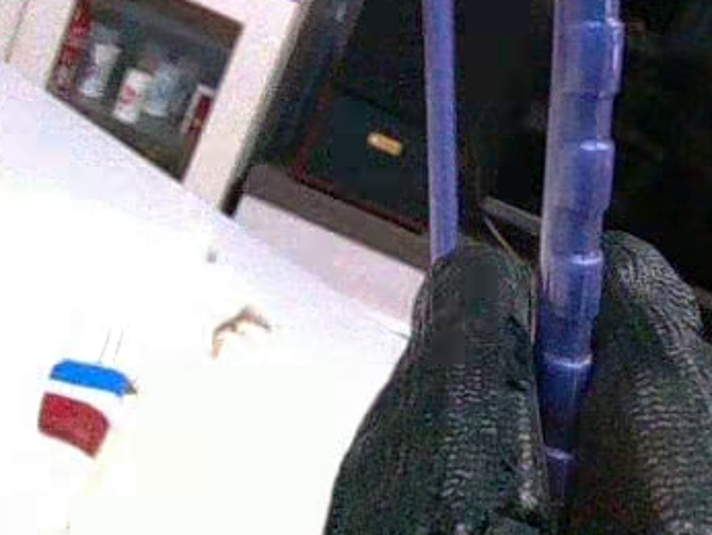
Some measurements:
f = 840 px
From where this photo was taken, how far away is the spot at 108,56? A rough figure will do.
roughly 136 centimeters
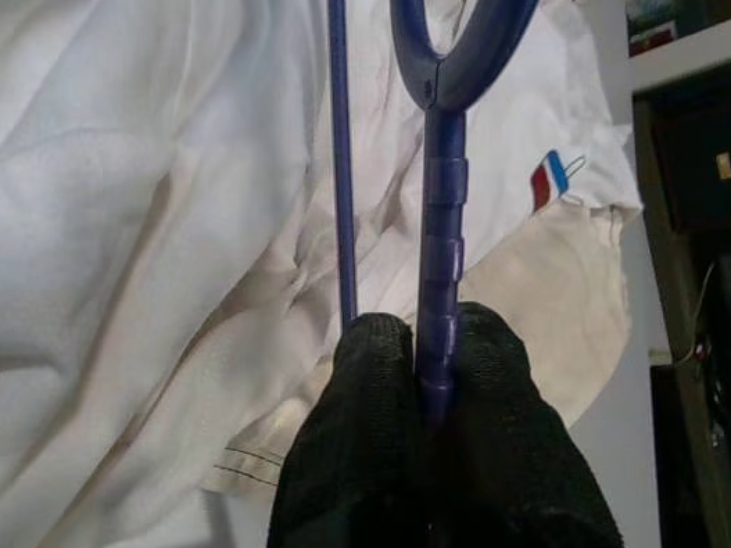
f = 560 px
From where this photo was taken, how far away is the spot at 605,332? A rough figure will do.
roughly 38 centimeters
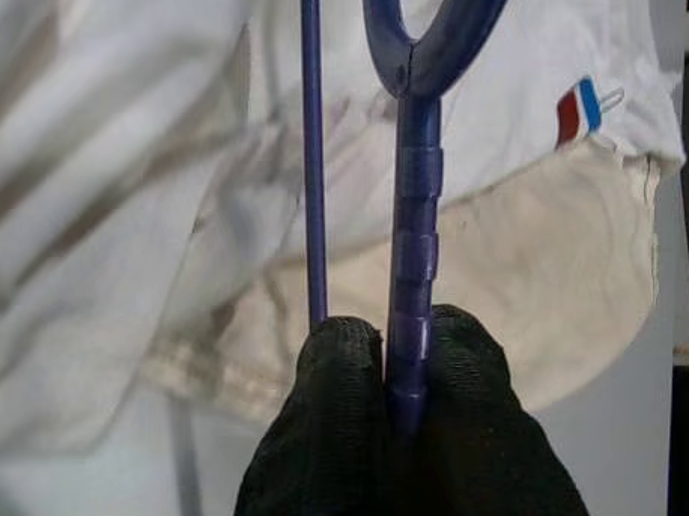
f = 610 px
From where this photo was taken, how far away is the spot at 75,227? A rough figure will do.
roughly 13 centimeters
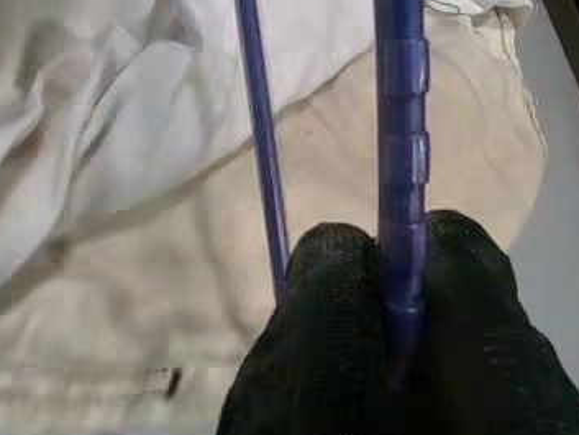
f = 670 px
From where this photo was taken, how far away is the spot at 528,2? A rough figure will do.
roughly 40 centimeters
